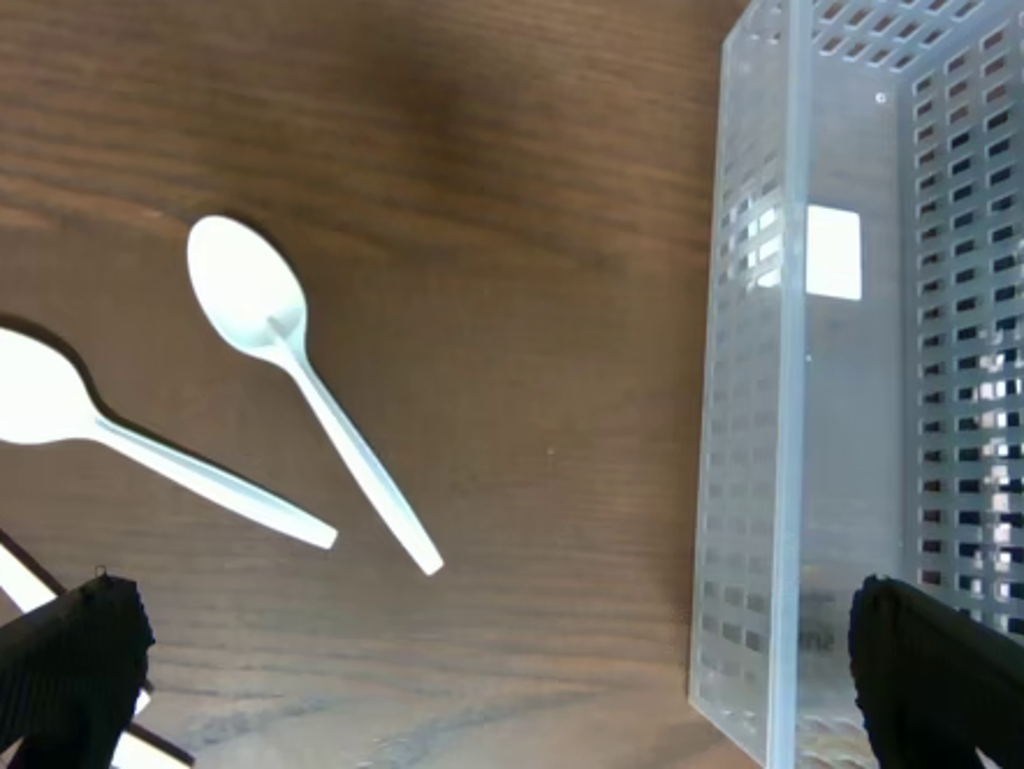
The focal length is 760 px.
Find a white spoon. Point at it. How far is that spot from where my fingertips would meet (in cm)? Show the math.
Where the fingertips would meet: at (483, 619), depth: about 9.5 cm
White spoon: at (244, 281), depth: about 30.8 cm
Ahead = object depth - fingertip depth = 30.8 - 9.5 = 21.3 cm
Right of the fingertips: about -10.0 cm
Down from the fingertips: about -6.3 cm
Straight-line distance = sqrt(ahead^2 + right^2 + down^2) = sqrt(21.3^2 + (-10.0)^2 + (-6.3)^2) = 24.4 cm
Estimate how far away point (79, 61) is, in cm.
31.7
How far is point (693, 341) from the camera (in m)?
0.350
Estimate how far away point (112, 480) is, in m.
0.290
